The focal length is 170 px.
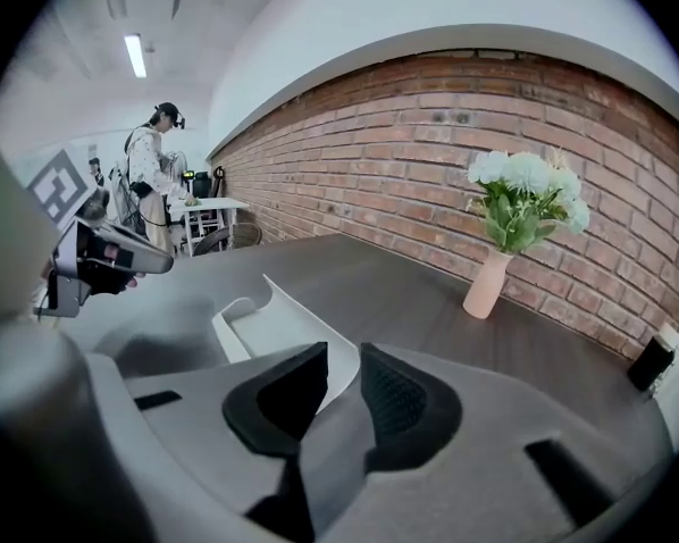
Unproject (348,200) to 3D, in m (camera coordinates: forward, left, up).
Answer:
(0.643, -0.033, 0.281)

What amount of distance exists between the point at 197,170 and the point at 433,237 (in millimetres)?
4325

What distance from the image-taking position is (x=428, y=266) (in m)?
0.49

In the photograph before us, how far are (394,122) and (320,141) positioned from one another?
36.9cm

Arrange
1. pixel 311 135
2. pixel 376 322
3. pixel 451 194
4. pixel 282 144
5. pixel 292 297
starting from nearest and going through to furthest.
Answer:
pixel 376 322
pixel 292 297
pixel 451 194
pixel 311 135
pixel 282 144

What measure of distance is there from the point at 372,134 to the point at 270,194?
0.83 m

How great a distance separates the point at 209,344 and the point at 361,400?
0.18 metres

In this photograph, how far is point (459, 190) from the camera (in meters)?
0.38

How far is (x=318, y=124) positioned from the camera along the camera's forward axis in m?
0.64

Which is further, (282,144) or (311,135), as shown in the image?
(282,144)

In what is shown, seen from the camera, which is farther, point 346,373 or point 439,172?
point 439,172

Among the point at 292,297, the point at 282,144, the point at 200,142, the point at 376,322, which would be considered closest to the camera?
the point at 376,322

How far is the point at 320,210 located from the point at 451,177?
1.808ft

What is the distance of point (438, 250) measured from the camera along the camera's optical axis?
1.502 ft

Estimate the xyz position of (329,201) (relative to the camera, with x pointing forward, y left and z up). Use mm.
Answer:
(710, 43, 304)

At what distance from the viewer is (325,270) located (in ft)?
1.25

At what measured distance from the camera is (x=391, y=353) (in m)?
0.09

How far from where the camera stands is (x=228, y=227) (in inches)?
39.60

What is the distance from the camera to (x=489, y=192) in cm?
20.0

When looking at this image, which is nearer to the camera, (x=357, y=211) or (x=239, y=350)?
(x=239, y=350)

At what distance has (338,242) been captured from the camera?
580mm

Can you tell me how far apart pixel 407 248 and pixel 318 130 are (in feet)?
2.22

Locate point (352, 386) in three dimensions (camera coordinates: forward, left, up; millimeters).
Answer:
(157, -13, -117)
